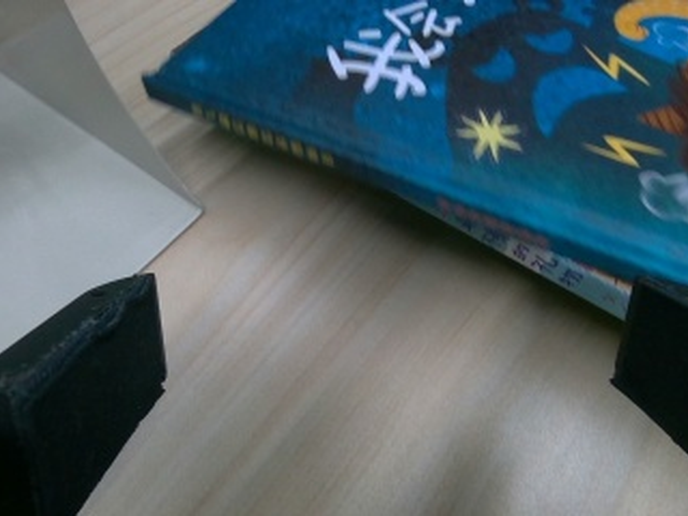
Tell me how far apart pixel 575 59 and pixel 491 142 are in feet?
0.163

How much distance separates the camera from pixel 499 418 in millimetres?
131

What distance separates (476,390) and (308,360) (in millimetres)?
50

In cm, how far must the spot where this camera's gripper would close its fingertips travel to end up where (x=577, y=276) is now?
5.0

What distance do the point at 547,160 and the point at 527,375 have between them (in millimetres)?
63

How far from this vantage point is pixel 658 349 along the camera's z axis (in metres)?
0.077

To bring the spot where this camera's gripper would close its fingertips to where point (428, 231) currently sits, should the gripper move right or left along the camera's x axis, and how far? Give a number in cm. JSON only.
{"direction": "right", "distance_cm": 1.9}

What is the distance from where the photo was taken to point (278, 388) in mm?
136

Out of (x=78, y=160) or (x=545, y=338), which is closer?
(x=545, y=338)

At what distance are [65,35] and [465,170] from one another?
0.384ft

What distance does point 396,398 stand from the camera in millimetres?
134

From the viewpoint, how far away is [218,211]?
0.547 ft

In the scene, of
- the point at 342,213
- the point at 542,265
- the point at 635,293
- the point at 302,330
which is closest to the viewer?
the point at 635,293

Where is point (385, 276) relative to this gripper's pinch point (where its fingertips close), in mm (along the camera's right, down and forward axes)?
(3, -1, 41)

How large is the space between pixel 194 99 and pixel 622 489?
16.6cm

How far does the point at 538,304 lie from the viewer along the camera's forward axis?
149 mm

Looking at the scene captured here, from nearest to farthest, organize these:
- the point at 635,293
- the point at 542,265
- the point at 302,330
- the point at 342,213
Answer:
the point at 635,293 < the point at 542,265 < the point at 302,330 < the point at 342,213

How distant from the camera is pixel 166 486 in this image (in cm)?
12.3

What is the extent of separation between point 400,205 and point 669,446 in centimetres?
10.8

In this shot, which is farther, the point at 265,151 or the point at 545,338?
the point at 265,151

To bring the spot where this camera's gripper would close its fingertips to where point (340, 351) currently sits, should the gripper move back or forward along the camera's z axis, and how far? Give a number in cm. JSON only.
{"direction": "forward", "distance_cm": 2.8}

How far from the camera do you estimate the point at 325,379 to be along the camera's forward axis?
0.137 meters

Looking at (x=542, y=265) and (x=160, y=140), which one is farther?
(x=160, y=140)

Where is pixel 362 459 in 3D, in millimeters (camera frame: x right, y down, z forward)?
(5, 54, 126)

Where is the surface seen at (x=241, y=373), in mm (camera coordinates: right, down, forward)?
(-30, 34, 138)

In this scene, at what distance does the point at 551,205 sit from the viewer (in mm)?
121

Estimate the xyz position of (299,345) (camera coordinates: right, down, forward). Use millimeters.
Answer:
(-13, 26, 142)
